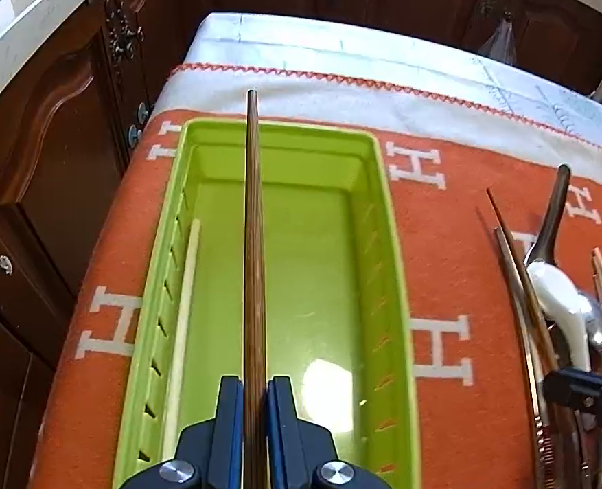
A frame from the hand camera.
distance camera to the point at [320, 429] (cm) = 9
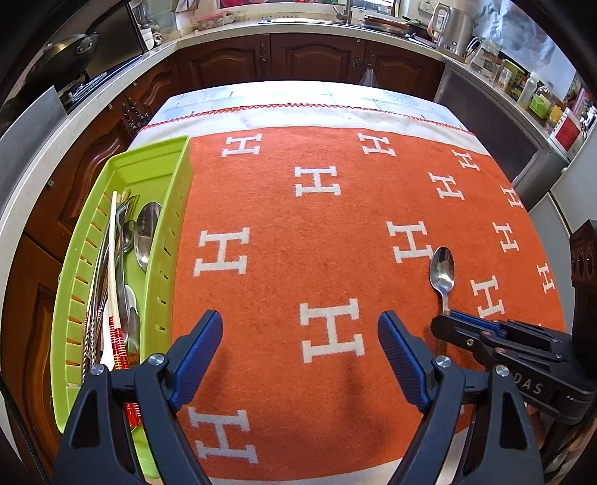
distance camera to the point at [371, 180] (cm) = 23
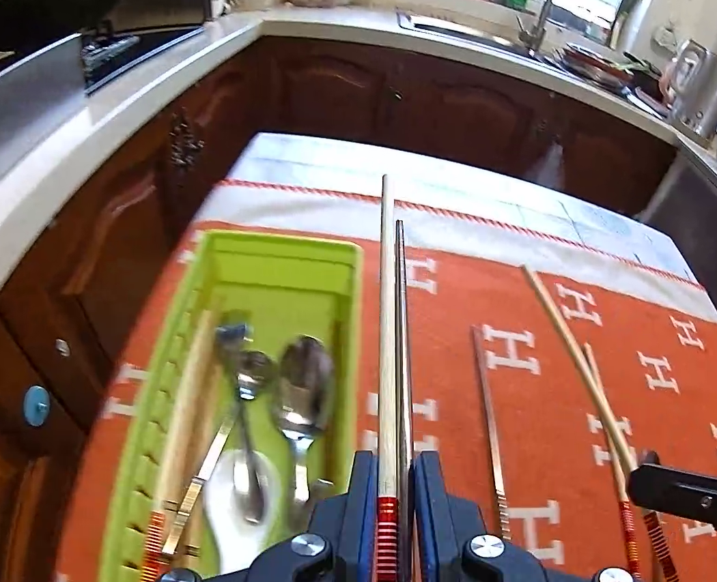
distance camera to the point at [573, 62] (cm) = 98
